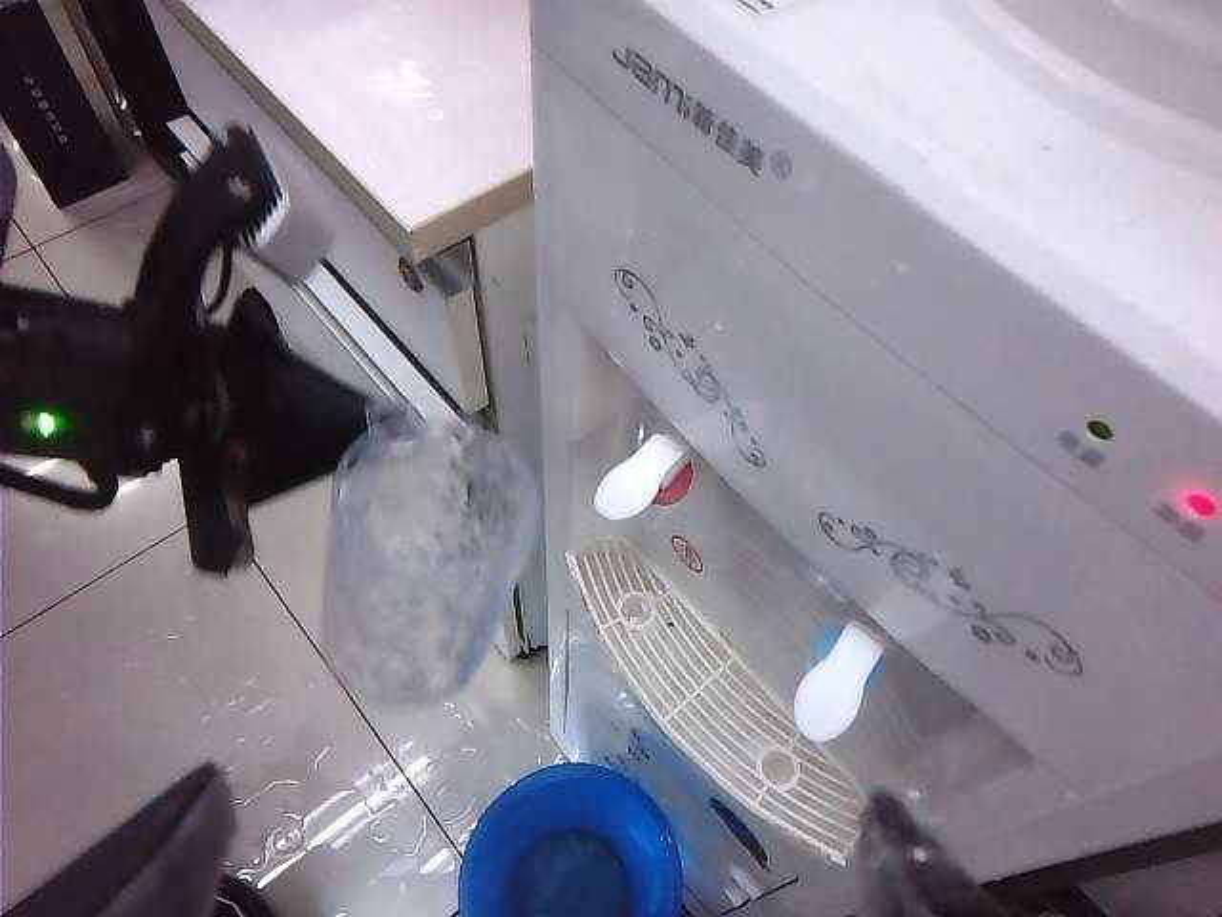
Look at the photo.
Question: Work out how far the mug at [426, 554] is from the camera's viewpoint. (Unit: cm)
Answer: 31.1 cm

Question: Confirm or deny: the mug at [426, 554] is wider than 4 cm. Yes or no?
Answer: Yes

